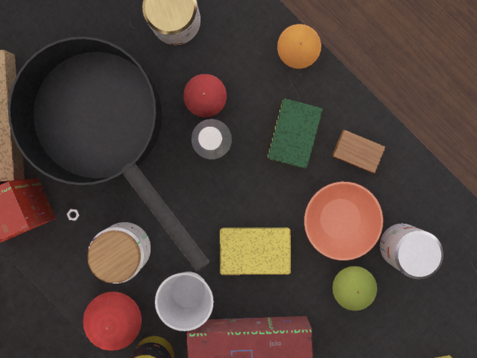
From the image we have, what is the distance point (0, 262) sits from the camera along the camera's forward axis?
2.056m

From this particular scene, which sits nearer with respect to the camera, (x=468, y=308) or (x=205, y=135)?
(x=205, y=135)

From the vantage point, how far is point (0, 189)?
1040 millimetres

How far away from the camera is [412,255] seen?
3.531 ft

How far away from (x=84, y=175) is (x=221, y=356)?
33.6cm

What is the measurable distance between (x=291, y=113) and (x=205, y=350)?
361mm

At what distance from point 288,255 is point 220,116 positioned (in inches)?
9.00

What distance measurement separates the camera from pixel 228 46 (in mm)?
1189

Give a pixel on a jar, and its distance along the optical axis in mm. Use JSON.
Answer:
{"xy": [118, 252], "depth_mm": 1084}

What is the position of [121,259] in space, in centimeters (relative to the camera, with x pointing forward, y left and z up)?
(108.4, 15.8, -11.0)

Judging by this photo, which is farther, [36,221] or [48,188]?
[48,188]

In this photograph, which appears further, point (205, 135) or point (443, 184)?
point (443, 184)

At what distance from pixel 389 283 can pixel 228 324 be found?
25.1 centimetres

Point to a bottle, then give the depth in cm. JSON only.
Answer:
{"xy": [212, 139], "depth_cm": 102.3}

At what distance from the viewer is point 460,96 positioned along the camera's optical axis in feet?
6.952

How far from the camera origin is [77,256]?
119.9cm

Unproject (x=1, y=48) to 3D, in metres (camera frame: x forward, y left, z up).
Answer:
(1.190, 0.354, 0.194)

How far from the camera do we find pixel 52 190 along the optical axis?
1.196 m

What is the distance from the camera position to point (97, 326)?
3.693 feet
